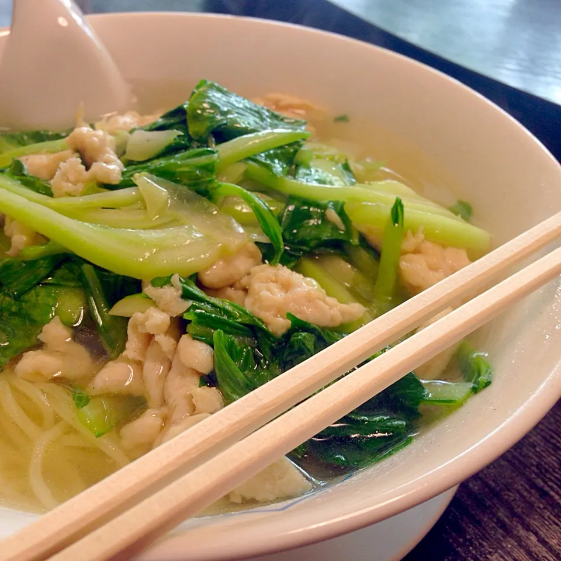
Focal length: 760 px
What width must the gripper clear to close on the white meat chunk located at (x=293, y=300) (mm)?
around 19mm
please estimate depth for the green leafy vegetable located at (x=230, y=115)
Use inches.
around 11.3in
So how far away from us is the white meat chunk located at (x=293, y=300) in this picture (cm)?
around 23.9cm
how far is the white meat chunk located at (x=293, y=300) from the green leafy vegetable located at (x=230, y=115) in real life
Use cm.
around 8.7cm
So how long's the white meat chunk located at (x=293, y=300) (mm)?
around 39mm
